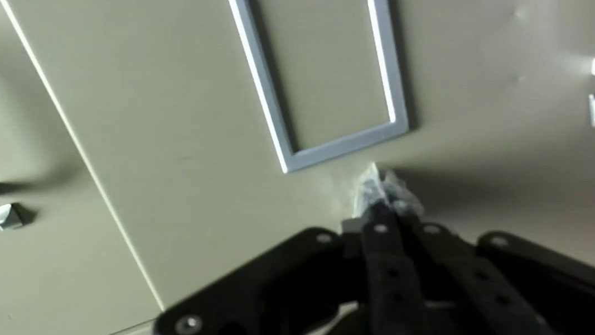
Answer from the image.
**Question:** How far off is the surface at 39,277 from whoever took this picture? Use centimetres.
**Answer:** 27.5 centimetres

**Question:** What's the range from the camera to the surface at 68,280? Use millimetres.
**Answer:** 279 millimetres

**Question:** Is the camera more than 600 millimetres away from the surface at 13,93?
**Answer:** No

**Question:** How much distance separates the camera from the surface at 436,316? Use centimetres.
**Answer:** 9.0 centimetres

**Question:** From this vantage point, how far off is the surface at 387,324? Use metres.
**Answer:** 0.077 metres

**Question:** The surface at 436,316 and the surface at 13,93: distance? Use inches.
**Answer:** 10.4 inches

